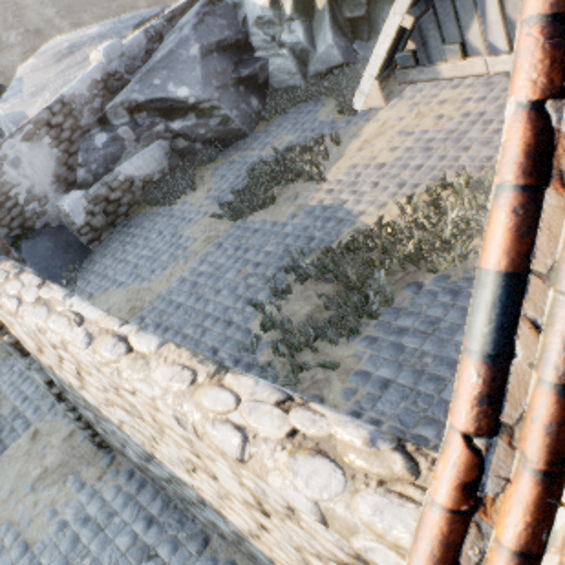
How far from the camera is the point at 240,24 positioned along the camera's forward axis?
50.2ft

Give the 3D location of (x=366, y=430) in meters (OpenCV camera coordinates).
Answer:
(0.32, 0.61, 2.57)

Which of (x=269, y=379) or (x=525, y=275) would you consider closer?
(x=525, y=275)

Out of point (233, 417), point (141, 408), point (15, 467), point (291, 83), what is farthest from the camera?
point (291, 83)

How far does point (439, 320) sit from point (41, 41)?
42.9 m

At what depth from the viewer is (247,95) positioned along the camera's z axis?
14546mm

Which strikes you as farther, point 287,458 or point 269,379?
point 269,379

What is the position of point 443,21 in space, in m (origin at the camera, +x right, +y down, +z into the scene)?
(1.13, -1.93, 4.59)

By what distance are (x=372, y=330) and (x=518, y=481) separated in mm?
5863

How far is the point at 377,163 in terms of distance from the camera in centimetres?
1058

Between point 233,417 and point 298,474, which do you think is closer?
point 298,474

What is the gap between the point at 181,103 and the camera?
1340 cm

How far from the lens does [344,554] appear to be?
2.55m

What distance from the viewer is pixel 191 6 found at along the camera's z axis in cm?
1495

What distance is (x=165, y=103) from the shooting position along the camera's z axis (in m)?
13.4

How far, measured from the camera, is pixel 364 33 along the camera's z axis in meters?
14.0

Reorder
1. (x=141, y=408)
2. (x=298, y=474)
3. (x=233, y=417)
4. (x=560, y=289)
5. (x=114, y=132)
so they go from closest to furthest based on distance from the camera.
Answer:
1. (x=560, y=289)
2. (x=298, y=474)
3. (x=233, y=417)
4. (x=141, y=408)
5. (x=114, y=132)

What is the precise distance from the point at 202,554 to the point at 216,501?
176 centimetres

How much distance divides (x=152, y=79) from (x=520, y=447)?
13250 mm

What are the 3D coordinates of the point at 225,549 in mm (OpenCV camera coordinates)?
(-601, 2651, 5866)

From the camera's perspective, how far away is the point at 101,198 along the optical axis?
12742 millimetres

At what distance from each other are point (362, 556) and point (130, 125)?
12362mm

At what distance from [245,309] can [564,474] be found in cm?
727
